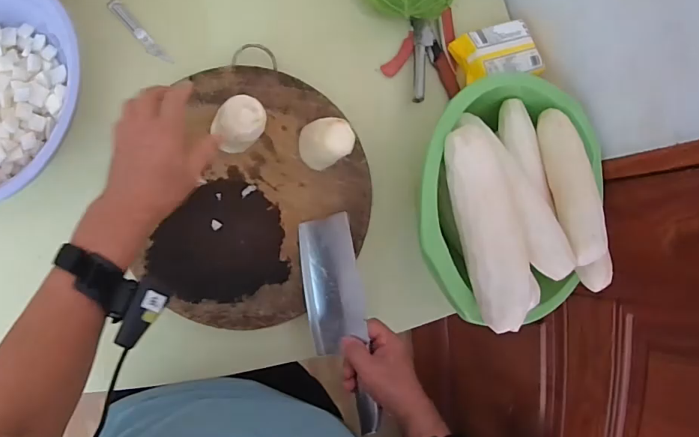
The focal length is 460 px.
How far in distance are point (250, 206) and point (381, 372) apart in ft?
0.84

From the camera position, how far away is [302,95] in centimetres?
58.7

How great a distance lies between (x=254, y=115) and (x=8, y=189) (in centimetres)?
30.1

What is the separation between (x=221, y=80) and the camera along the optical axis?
21.41 inches

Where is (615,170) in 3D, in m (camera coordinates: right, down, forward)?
(0.410, -0.049, 0.619)

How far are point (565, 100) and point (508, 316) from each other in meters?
0.32

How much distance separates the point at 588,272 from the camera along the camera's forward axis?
1.890 ft

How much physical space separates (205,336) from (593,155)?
0.65 meters

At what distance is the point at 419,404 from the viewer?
48.9cm

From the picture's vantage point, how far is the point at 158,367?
690mm

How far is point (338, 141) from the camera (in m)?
0.51

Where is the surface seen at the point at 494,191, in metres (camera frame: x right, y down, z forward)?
(0.169, -0.025, 0.518)

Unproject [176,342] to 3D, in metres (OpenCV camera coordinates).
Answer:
(-0.265, 0.209, 0.689)

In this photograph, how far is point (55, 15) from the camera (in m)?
0.41

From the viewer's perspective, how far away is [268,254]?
573 millimetres

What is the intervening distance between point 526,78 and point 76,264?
58.9 centimetres

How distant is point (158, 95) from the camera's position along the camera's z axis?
39.0cm
